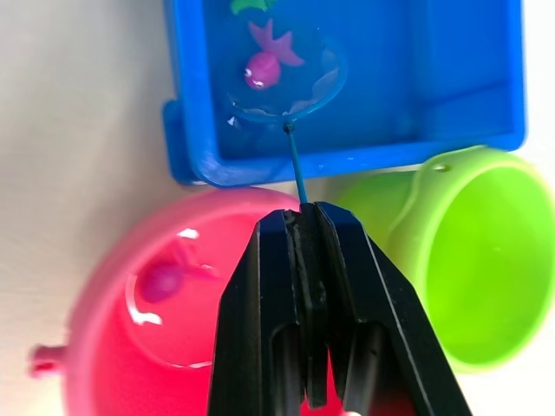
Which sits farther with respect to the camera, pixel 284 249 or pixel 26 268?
pixel 26 268

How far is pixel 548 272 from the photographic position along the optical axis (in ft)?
0.613

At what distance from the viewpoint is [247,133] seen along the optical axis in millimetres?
193

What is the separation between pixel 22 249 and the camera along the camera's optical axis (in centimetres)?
17.5

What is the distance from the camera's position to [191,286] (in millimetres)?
194

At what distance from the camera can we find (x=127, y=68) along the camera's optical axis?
0.188 meters

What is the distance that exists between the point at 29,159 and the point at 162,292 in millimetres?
98

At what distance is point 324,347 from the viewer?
0.212 ft

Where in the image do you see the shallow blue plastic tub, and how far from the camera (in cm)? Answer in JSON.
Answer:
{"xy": [346, 156], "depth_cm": 15.6}

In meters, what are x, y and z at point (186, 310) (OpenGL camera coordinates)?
(-0.052, -0.060, -0.194)

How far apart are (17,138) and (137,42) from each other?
0.080 m

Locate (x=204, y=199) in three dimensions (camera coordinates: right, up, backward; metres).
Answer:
(-0.028, 0.002, -0.130)

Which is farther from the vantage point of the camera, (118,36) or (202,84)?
(118,36)

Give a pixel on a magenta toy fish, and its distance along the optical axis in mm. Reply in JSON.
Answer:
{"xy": [266, 61], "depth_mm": 187}

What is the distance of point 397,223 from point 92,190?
16.2 centimetres

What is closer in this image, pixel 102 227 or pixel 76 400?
pixel 76 400

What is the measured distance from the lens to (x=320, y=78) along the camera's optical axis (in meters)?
0.202

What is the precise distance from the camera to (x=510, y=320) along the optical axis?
191 mm

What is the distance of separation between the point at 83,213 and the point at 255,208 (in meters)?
0.110
